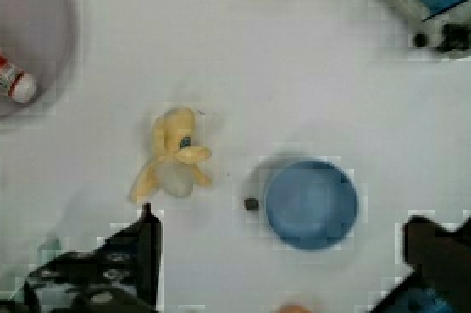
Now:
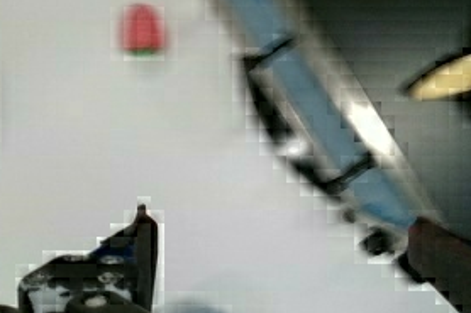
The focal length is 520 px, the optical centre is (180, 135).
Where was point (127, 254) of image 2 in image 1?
on the gripper
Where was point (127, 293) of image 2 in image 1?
on the gripper
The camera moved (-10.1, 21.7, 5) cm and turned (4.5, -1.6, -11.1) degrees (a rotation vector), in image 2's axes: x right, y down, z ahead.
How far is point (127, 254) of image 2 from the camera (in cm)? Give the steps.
Match in image 1: it moves with the camera, so can't triangulate
Depth by eye ≈ 12.6 cm
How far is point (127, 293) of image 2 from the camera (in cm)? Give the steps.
Match in image 1: it moves with the camera, so can't triangulate
Depth by eye ≈ 10.9 cm
